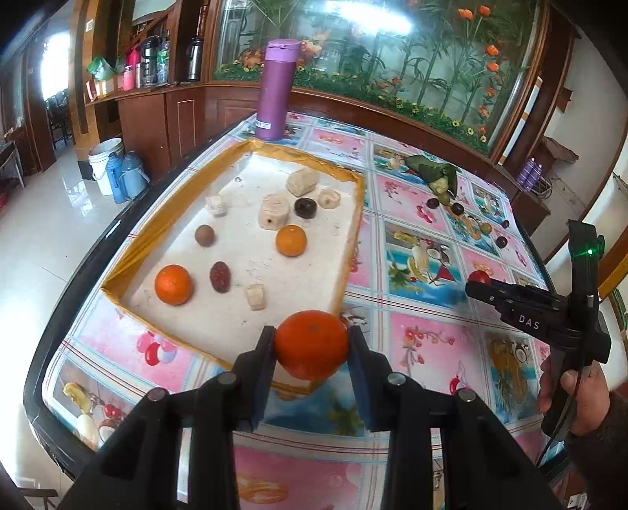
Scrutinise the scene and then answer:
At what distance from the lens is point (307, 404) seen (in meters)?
0.163

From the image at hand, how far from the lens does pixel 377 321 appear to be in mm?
225

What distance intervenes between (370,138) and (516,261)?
0.443 m

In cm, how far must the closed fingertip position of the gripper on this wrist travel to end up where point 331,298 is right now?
9.9

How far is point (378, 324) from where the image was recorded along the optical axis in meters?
0.223

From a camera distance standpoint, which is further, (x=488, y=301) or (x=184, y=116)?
(x=184, y=116)

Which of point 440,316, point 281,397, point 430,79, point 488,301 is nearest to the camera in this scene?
point 281,397

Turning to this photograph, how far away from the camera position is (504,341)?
23.8cm

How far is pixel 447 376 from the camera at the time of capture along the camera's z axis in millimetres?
197

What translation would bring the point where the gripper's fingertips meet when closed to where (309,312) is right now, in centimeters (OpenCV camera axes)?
(0.0, -1.5, -2.0)

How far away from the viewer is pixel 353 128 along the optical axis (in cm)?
52.7

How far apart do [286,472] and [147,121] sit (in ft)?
5.397

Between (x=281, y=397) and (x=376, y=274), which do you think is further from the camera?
(x=376, y=274)

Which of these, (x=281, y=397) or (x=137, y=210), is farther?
(x=137, y=210)

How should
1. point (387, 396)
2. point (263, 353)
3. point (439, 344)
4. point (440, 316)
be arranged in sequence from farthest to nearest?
point (440, 316) → point (439, 344) → point (263, 353) → point (387, 396)

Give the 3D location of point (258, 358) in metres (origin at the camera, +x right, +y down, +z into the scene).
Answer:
(-0.020, 0.034, 0.086)

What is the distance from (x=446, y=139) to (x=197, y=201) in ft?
4.474

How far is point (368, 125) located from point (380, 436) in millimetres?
1343

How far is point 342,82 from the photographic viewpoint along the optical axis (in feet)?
3.260

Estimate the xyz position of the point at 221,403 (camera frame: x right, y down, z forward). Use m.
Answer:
(-0.027, 0.040, 0.062)

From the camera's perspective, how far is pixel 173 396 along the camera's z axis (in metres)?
0.066

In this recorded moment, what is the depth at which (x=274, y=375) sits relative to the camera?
0.174 meters

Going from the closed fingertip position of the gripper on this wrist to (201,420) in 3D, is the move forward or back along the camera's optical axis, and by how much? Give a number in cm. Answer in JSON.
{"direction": "back", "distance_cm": 7.8}

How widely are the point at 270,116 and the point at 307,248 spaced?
0.317 metres

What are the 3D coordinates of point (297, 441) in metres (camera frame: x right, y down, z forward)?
(-0.009, 0.123, 0.142)

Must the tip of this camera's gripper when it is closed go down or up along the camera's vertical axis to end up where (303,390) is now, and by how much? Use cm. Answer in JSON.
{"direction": "down", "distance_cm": 4.4}

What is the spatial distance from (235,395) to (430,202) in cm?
42.6
